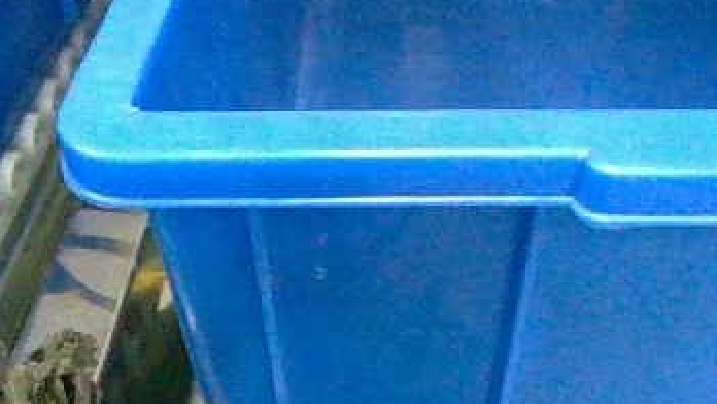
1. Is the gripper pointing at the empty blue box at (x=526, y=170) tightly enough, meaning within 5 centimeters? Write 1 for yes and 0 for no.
1
